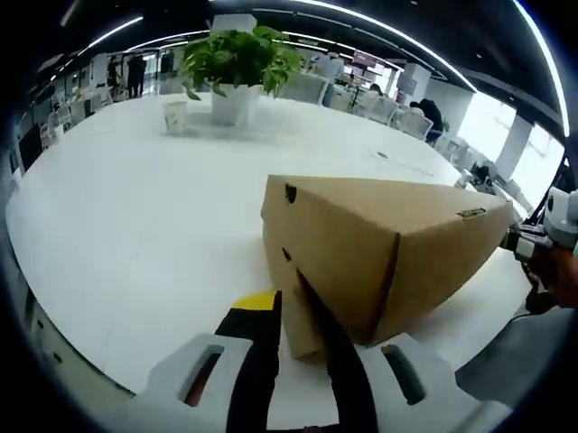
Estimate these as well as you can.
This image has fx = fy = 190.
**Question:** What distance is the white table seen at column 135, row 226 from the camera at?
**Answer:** 196 millimetres

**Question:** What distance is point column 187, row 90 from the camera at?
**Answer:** 421 millimetres

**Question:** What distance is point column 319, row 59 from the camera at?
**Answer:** 2145 millimetres

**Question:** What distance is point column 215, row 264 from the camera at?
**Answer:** 194 millimetres

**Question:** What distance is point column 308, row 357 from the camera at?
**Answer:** 141 millimetres

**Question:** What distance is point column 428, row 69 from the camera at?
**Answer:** 4086 millimetres

